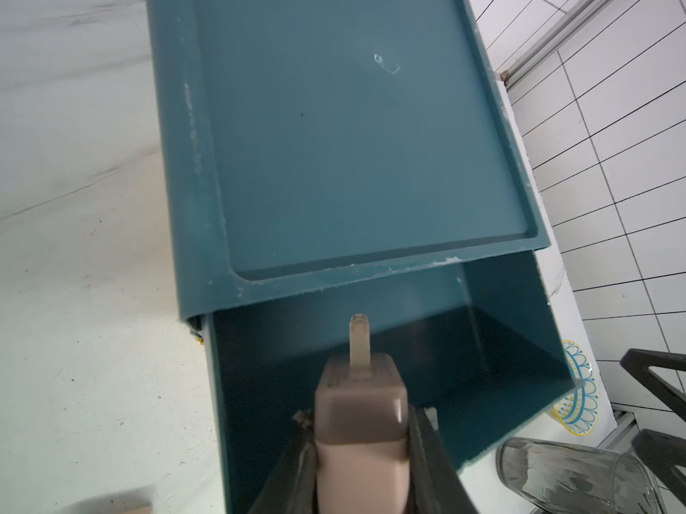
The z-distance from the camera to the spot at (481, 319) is 7.9 inches.
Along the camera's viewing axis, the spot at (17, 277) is 9.2 inches out.
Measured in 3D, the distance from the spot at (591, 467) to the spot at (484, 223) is 12.9 inches.
